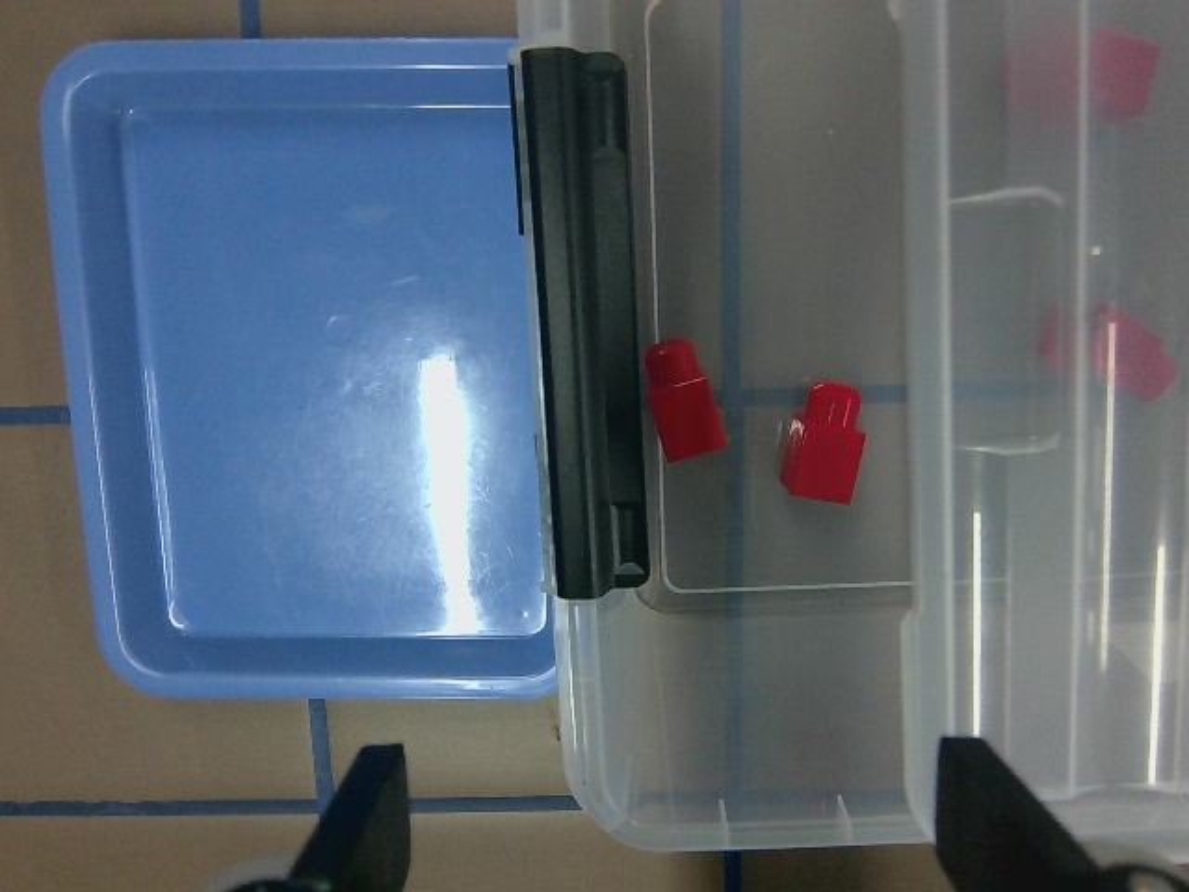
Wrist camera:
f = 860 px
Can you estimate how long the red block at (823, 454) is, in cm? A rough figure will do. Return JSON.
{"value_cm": 6}
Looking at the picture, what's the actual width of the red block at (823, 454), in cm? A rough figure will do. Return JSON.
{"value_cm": 4}
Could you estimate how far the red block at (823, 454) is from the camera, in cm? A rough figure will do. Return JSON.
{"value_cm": 42}
